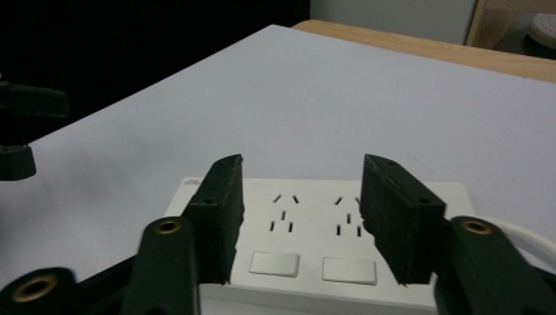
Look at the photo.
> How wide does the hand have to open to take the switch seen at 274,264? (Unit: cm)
1.2 cm
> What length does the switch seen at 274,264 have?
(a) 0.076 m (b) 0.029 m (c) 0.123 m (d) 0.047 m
b
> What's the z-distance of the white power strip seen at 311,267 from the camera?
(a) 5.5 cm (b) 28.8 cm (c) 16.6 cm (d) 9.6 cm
c
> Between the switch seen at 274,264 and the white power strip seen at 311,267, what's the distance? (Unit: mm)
22 mm
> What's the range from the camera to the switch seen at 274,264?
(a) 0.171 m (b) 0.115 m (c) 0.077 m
a
